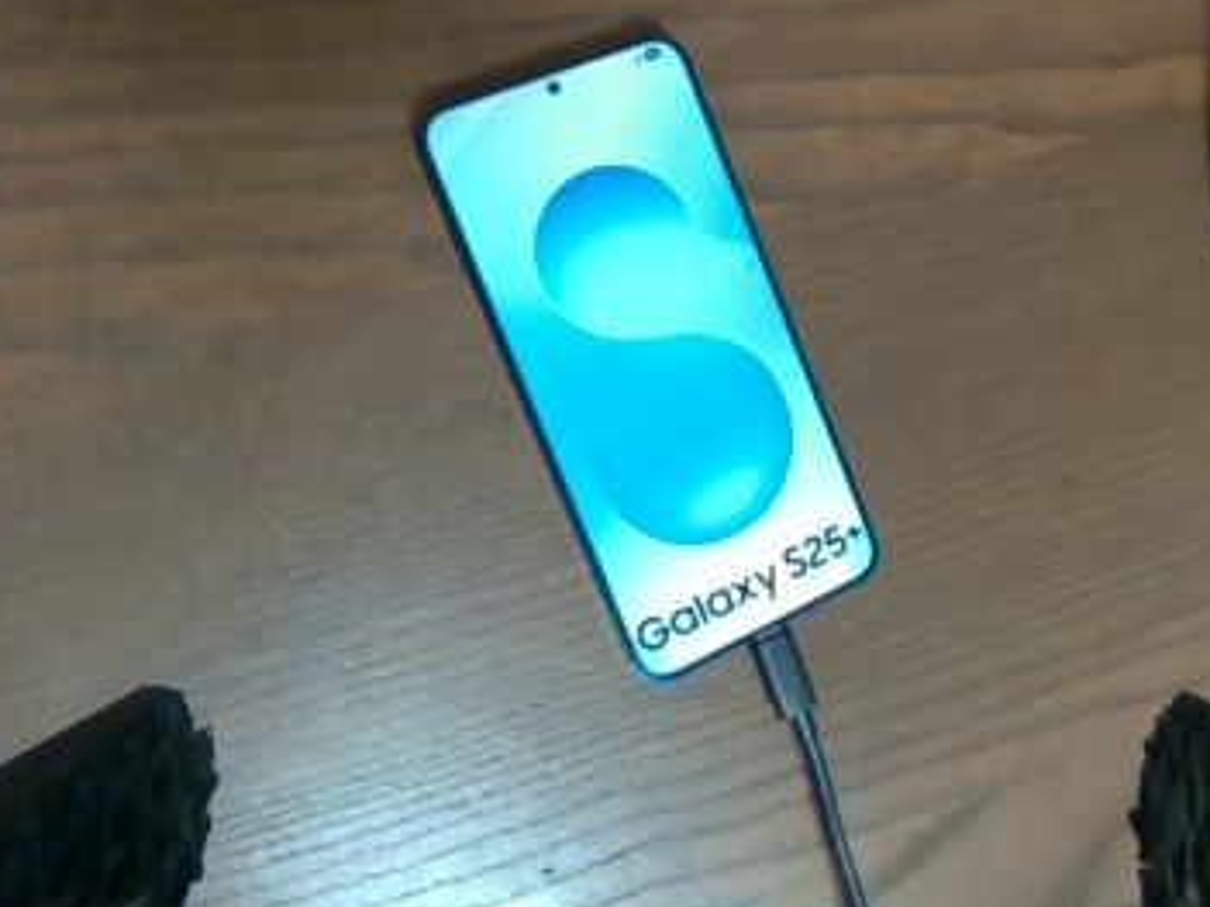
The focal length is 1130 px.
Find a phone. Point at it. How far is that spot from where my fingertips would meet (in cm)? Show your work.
Where the fingertips would meet: at (673, 756), depth ≈ 9.5 cm
Phone: at (573, 150), depth ≈ 28.7 cm
Forward = object depth − fingertip depth = 28.7 − 9.5 = 19.2 cm
Right of the fingertips ≈ -2.7 cm
Down from the fingertips ≈ -8.7 cm
Total distance = √(forward² + right² + down²) = √(19.2² + (-2.7)² + (-8.7)²) = 21.3 cm
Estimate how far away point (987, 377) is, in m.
0.333
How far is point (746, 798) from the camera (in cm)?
30.2
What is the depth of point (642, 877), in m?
0.292
